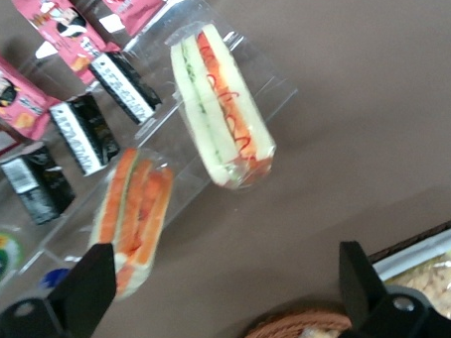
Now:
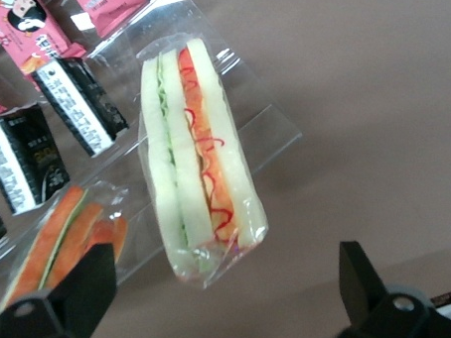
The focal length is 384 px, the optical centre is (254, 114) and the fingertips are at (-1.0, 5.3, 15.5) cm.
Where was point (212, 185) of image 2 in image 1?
[234, 123]
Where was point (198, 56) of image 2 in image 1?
[212, 37]
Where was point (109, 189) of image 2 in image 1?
[153, 153]
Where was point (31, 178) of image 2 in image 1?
[95, 146]
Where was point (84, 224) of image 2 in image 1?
[141, 173]
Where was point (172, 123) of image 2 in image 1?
[199, 86]
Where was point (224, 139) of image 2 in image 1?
[238, 92]
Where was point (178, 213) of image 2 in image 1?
[212, 144]
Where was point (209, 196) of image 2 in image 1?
[232, 131]
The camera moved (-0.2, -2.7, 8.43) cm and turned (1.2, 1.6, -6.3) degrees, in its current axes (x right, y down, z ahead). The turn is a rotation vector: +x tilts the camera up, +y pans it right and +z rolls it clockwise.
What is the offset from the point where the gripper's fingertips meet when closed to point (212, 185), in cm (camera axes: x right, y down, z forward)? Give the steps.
Match in image 1: (234, 123)
Lens distortion: small
With the camera's turn undone = (234, 123) rotated by (-1.2, -1.6, 6.3) degrees = (222, 128)
Parallax in y = 128 - 185 = -57 px
Pixels from centre = 128 - 114 = 14 px
Depth = (focal length × move down - pixels from centre × move ahead) / parallax = (384 × (-2.7) - 14 × 8.43) / (-57) = (-1036.8 - 118.02) / (-57) = -1154.82 / (-57) = 20.3 cm
Right of the camera = (x - centre x) × depth / focal length = (212 - 254) × 20.3 / 384 = -2.2 cm
Down from the camera = (y - centre y) × depth / focal length = (185 - 114) × 20.3 / 384 = 3.8 cm
From the fingertips = (right, down, depth) - fingertips = (-2.2, 3.8, 20.3) - (-1.0, 5.3, 15.5) = (-1.2, -1.5, 4.8) cm
Is that point where the fingertips would close? no
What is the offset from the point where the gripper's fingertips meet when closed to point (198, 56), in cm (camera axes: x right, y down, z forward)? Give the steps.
Match in image 1: (212, 37)
Lens distortion: small
With the camera's turn undone = (212, 37) rotated by (-1.2, -1.6, 6.3) degrees = (210, 40)
Parallax in y = 40 - 56 = -16 px
Pixels from centre = 40 - 114 = -74 px
Depth = (focal length × move down - pixels from centre × move ahead) / parallax = (384 × (-2.7) - (-74) × 8.43) / (-16) = (-1036.8 - (-623.82)) / (-16) = -412.98 / (-16) = 25.8 cm
Right of the camera = (x - centre x) × depth / focal length = (198 - 254) × 25.8 / 384 = -3.8 cm
Down from the camera = (y - centre y) × depth / focal length = (56 - 114) × 25.8 / 384 = -3.9 cm
From the fingertips = (right, down, depth) - fingertips = (-3.8, -3.9, 25.8) - (-1.0, 5.3, 15.5) = (-2.8, -9.2, 10.3) cm
Is that point where the fingertips would close? no
